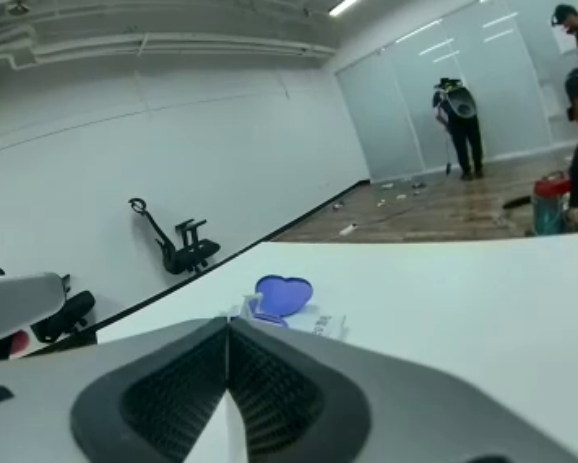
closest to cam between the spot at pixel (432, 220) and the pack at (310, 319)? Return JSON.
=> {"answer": "pack at (310, 319)"}
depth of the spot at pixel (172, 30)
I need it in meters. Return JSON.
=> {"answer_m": 2.16}
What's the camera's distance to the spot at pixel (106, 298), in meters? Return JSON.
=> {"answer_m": 1.98}
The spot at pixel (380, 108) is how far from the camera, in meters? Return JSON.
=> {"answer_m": 4.04}
